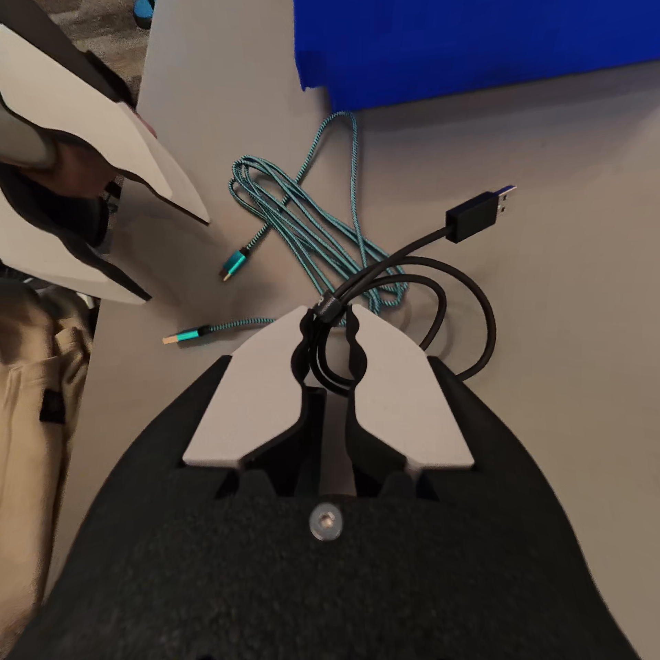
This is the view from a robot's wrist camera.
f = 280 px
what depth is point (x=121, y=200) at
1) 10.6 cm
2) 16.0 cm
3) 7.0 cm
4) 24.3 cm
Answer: 4
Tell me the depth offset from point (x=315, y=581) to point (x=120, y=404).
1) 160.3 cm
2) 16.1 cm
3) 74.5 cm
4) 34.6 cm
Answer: 2
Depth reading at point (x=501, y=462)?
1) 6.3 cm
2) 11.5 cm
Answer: 1
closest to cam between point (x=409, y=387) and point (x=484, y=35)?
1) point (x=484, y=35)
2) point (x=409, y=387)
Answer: 2
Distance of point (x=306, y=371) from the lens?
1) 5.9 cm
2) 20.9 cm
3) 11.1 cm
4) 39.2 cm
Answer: 3
